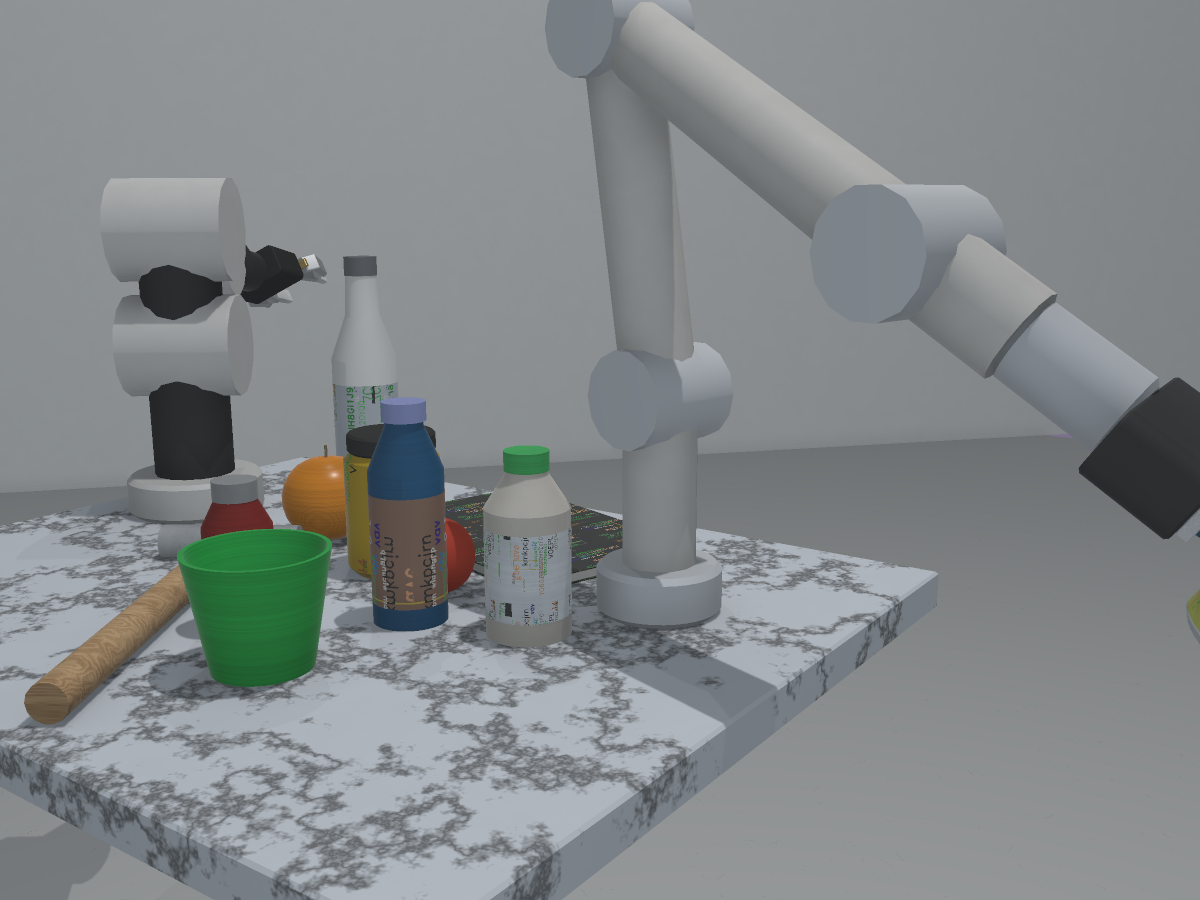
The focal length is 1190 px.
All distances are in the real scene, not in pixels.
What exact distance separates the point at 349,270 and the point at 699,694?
569 millimetres

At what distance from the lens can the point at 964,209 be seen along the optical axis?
1.907 feet

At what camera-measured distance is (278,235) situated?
4161 millimetres

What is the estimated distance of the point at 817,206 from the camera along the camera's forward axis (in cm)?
61.3

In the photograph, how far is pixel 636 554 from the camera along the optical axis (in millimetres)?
812

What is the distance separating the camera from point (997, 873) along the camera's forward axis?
1.799 metres

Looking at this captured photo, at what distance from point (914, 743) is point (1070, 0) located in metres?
3.612

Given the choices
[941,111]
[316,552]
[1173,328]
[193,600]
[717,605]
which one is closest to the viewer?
[193,600]

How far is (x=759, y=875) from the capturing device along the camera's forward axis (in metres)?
1.796

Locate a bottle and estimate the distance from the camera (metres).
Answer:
[527, 553], 0.755 metres

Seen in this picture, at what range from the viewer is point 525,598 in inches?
29.99

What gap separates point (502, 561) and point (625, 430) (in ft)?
0.388

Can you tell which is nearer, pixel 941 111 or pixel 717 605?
pixel 717 605

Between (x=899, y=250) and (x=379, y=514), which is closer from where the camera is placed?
(x=899, y=250)

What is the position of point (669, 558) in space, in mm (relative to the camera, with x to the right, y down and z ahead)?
(47, 74, 807)

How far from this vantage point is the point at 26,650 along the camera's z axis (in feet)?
2.512

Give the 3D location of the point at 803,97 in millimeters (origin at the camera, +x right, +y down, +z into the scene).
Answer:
(772, -1336, 4510)

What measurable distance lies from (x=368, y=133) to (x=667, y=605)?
3.681 metres
